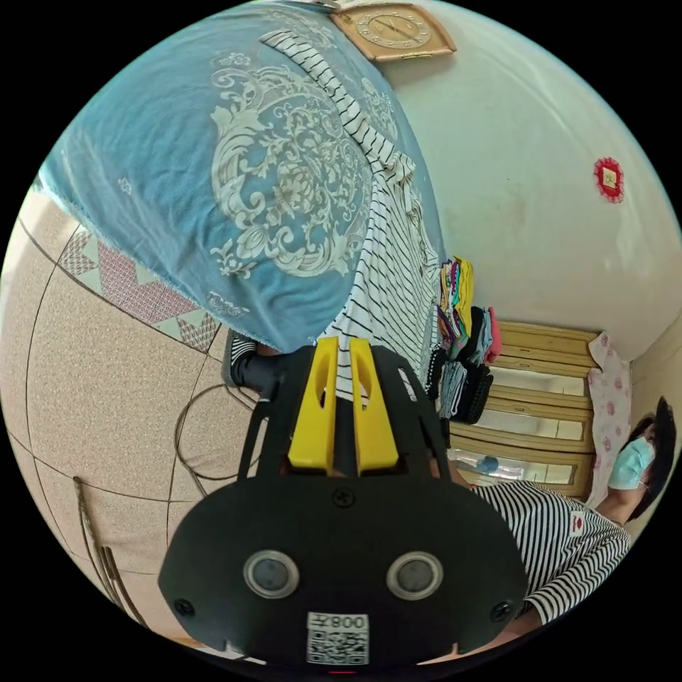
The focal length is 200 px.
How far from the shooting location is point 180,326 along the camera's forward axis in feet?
2.729

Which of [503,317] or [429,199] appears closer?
[429,199]

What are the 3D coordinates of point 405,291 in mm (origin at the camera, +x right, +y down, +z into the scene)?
(257, -238, 795)

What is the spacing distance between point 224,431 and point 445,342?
7.180 ft

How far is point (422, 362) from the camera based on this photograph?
1257 millimetres

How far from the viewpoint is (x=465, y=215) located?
1328mm

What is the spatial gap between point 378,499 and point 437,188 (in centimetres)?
191.0

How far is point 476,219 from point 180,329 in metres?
2.320

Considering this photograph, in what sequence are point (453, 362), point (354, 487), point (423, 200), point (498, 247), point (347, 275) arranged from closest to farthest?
point (354, 487), point (347, 275), point (423, 200), point (498, 247), point (453, 362)

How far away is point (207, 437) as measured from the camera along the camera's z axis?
3.313 ft

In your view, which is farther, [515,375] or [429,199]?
[515,375]

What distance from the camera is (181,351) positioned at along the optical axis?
0.856 m

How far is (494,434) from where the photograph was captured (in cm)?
200.8

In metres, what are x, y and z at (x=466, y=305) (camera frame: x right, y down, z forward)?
(0.989, -0.344, 1.417)

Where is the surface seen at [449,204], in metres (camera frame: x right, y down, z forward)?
(0.895, -1.217, 1.297)

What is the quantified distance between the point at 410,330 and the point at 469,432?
7.165 feet

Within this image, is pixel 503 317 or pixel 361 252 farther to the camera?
pixel 503 317

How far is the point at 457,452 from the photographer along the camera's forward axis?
2.182 m

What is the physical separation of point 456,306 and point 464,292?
0.147 m

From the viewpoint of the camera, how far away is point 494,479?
5.802ft

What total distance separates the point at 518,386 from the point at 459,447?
1142 millimetres

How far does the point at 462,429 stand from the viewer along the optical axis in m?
2.242

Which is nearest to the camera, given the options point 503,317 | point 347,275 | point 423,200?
point 347,275
